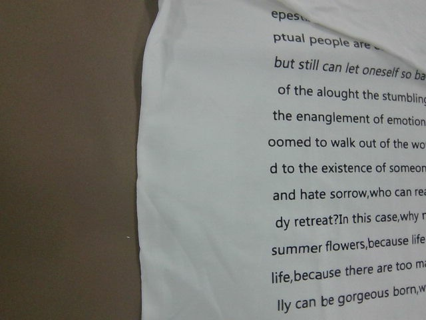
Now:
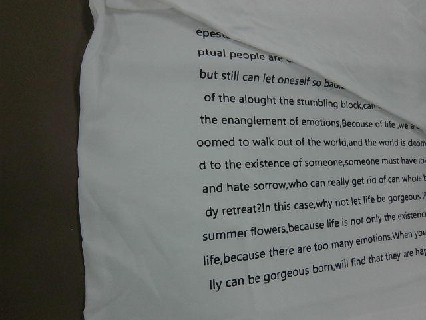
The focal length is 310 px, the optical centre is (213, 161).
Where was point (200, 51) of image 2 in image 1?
[276, 36]
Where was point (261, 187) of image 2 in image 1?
[339, 195]
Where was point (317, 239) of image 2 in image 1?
[399, 256]
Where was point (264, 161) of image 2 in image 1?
[343, 165]
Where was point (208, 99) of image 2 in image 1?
[282, 92]
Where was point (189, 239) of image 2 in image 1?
[257, 252]
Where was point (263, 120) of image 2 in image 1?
[344, 117]
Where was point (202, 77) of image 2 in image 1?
[276, 65]
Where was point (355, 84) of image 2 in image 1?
out of view
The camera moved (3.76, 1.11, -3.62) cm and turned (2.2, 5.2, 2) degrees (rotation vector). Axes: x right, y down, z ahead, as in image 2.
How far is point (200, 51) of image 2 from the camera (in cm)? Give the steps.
Same point in image 1: (276, 36)
Lens distortion: small
Corrected for the turn = (276, 36) rotated by (-2.2, -5.2, -2) degrees = (242, 50)
Parallax in x = 242 − 200 = 42 px
Pixels from centre = 242 − 213 = 29 px
Depth = (focal length × move right − pixels from centre × move ahead) / parallax = (310 × 3.76 − 29 × (-3.62)) / 42 = (1165.6 − (-104.98)) / 42 = 1270.58 / 42 = 30.3 cm
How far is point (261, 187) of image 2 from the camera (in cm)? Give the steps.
Same point in image 1: (339, 195)
Lens distortion: small
Corrected for the turn = (339, 195) rotated by (-2.2, -5.2, -2) degrees = (309, 202)
Parallax in x = 309 − 261 = 48 px
Pixels from centre = 309 − 213 = 96 px
Depth = (focal length × move right − pixels from centre × move ahead) / parallax = (310 × 3.76 − 96 × (-3.62)) / 48 = (1165.6 − (-347.52)) / 48 = 1513.12 / 48 = 31.5 cm
